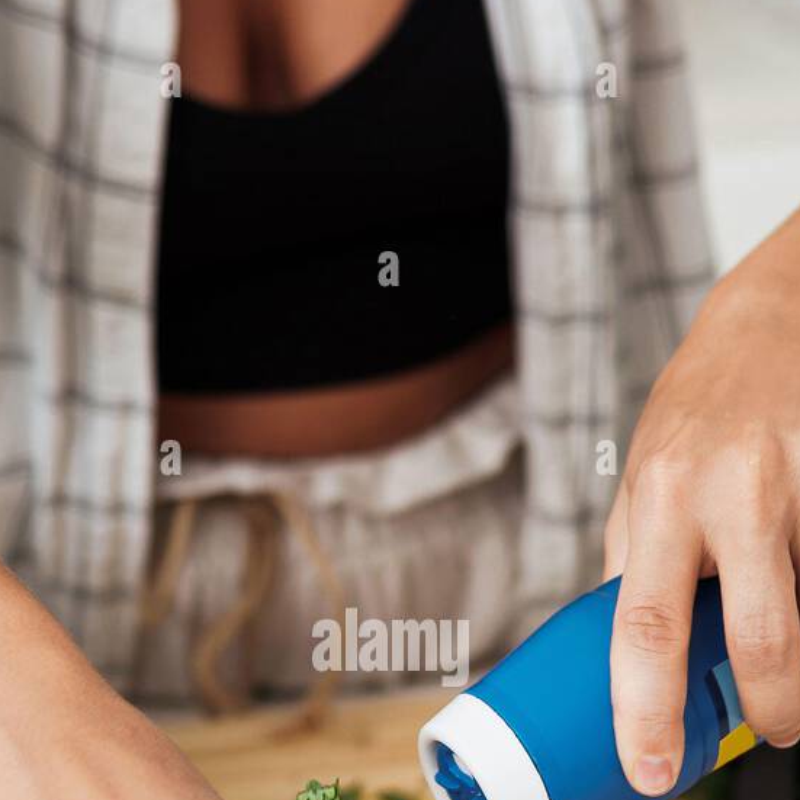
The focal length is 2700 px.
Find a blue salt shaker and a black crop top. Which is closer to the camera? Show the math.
Blue salt shaker: at (564, 709), depth ≈ 68.7 cm
Black crop top: at (346, 206), depth ≈ 111.7 cm
Depths: 68.7 < 111.7
Closer: blue salt shaker
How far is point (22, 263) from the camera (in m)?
1.133
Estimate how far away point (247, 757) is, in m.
1.068
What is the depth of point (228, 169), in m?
1.094
